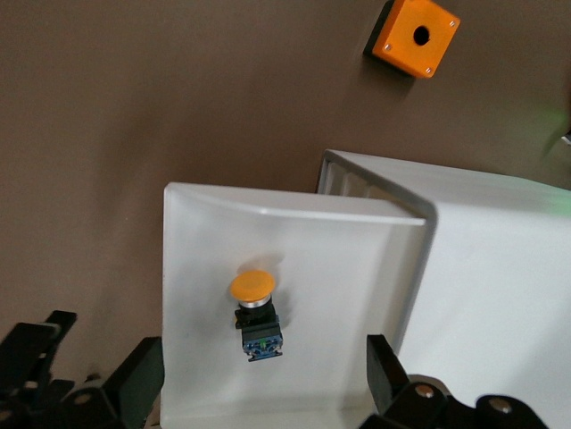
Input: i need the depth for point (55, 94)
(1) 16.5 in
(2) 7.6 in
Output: 1
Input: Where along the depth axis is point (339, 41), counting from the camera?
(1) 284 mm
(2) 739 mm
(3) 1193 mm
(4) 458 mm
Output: 4
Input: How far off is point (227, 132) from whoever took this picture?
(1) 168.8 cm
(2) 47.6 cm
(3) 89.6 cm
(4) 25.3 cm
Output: 2
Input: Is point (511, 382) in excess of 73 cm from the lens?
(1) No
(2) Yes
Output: 1
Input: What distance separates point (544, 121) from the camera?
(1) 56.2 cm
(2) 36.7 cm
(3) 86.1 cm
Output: 1
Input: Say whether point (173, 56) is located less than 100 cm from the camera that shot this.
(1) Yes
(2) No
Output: 1
